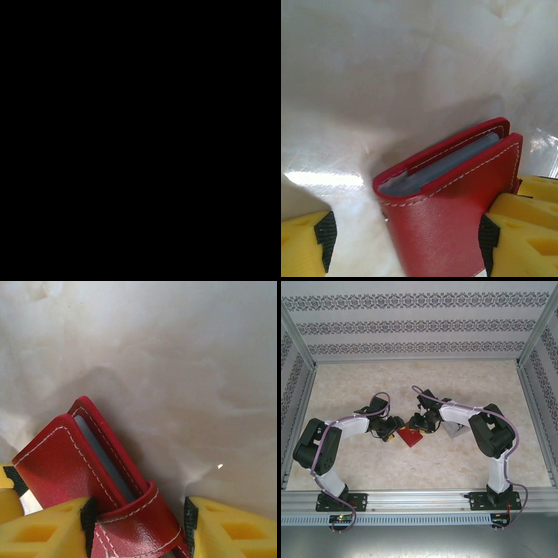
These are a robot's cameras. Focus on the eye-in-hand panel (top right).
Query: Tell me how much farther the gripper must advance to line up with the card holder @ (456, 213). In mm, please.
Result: Around 10 mm.
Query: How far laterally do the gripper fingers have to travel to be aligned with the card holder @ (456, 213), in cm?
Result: Right by 2.2 cm.
